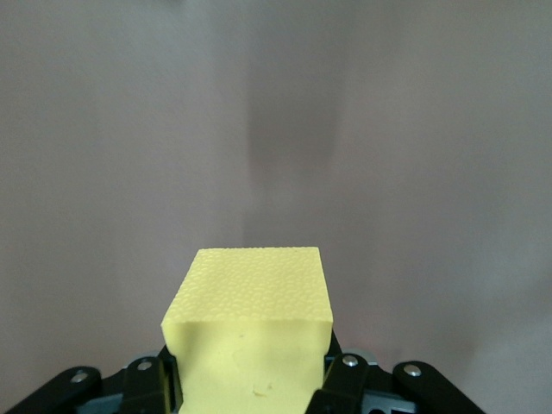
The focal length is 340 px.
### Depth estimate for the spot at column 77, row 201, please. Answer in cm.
26.1cm from the camera.

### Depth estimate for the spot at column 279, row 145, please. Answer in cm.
26.2cm from the camera.

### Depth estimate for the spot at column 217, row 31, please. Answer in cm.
23.2cm from the camera.

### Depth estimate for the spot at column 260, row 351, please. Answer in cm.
11.3cm from the camera.

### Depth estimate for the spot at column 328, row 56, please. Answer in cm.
24.5cm from the camera.

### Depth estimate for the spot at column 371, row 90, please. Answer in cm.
25.6cm from the camera.

